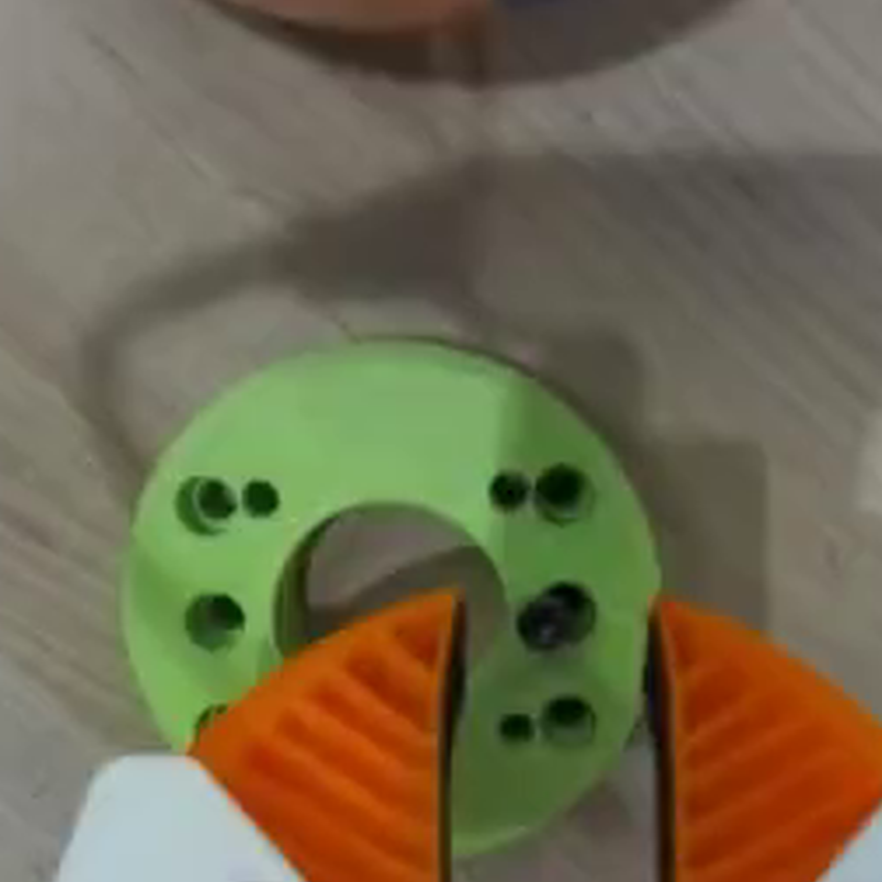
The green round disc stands 0.8 inches high.
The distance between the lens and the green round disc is 8.4 inches.
